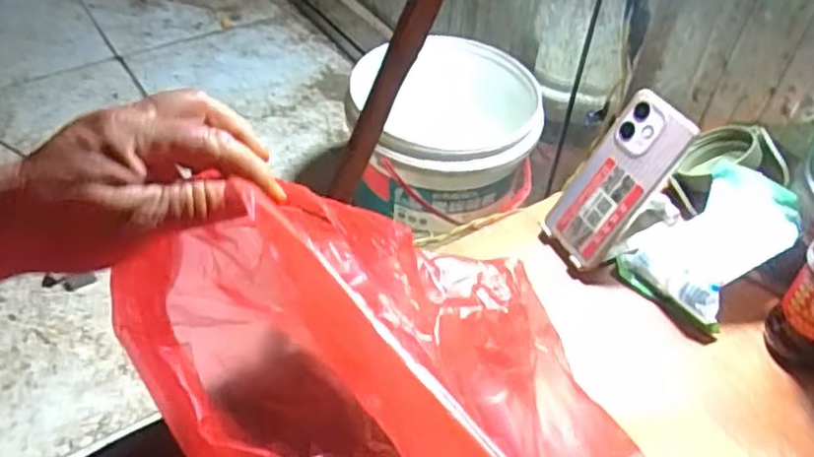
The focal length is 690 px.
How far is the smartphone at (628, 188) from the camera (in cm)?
65.6
